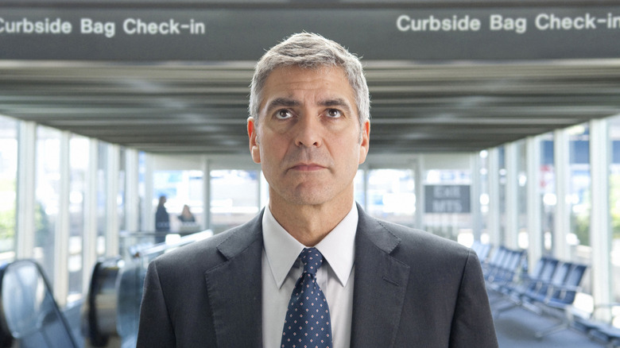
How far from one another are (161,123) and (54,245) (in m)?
3.38

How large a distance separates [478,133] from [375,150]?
4.78 meters

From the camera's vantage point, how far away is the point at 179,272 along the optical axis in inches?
60.1

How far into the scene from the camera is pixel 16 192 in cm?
1025

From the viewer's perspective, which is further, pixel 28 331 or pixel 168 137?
pixel 168 137

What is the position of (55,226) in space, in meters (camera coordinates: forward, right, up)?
(12.20, -5.16, -1.07)

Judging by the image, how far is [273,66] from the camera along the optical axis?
1.52 metres

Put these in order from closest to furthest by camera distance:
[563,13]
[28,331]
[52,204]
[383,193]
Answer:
[563,13], [28,331], [52,204], [383,193]

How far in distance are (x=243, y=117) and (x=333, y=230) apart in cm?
953

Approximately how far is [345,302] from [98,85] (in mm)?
6618

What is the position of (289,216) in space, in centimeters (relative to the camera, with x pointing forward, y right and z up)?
(152, -5, -11)

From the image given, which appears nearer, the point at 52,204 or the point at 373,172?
the point at 52,204

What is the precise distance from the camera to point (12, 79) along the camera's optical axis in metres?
6.77

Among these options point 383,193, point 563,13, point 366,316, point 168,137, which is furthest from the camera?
point 383,193

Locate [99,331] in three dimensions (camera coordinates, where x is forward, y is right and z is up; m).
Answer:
(6.84, -2.39, -1.79)

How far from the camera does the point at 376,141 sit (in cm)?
1535

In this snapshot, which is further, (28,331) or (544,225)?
(544,225)

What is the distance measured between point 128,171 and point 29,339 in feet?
42.6

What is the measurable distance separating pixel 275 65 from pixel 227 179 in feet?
60.4

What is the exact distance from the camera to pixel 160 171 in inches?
774

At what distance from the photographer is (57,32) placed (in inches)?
192

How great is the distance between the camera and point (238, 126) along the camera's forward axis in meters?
12.3

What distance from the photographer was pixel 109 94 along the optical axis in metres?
8.17
